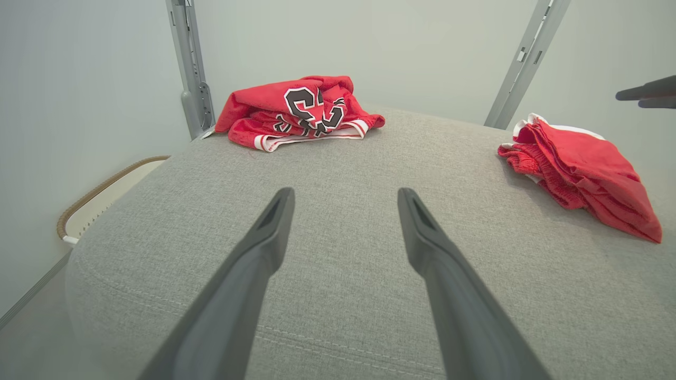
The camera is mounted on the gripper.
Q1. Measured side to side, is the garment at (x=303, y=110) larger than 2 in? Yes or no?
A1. yes

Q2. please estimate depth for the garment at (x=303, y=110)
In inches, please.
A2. roughly 13.8 in

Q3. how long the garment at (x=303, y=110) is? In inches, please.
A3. roughly 8.6 in

